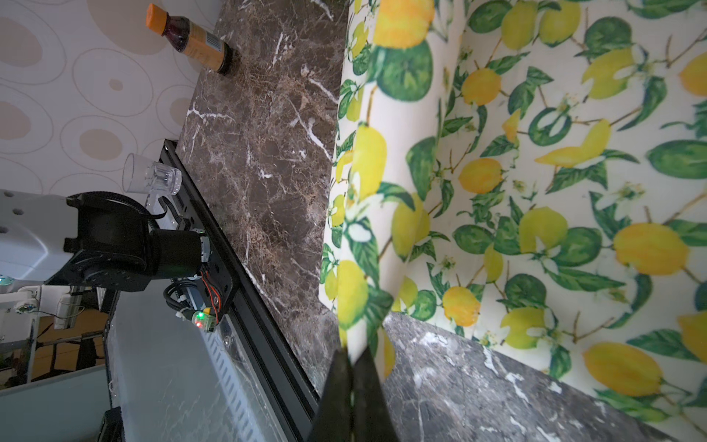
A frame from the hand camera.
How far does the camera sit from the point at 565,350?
approximately 12 cm

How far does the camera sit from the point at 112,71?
approximately 43 cm

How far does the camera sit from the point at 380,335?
approximately 9 cm

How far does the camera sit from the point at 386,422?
approximately 6 cm

